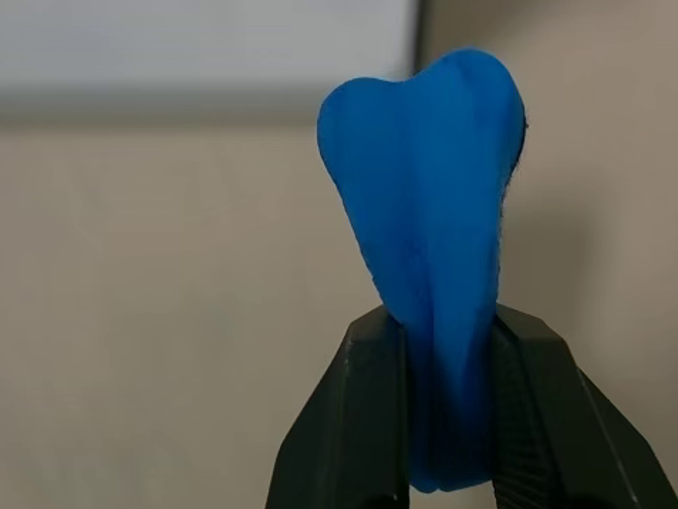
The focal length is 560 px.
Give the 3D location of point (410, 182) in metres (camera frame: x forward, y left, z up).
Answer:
(0.086, -0.011, 0.011)

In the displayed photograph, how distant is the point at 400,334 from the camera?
0.253ft

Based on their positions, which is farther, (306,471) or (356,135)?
(356,135)

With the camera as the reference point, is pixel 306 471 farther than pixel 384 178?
No

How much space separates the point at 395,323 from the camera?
0.268ft

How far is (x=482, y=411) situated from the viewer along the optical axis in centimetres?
8.0

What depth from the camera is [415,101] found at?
0.089m

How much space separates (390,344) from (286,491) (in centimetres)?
2.2

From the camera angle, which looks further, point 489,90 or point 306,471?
point 489,90

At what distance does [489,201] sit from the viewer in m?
0.081

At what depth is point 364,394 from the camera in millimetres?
67

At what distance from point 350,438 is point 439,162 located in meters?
0.043

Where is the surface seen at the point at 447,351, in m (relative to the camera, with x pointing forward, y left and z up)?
(0.080, -0.016, -0.014)

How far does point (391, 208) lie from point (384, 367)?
0.027m

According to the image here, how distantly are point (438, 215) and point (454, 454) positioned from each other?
0.115ft

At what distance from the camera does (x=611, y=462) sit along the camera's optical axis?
6.0cm

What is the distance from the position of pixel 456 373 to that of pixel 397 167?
3.3 cm

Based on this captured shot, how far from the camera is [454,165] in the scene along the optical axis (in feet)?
0.275

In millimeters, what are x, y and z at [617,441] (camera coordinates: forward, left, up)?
(62, -32, -21)

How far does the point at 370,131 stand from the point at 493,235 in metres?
0.026

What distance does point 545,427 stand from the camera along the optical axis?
63 mm
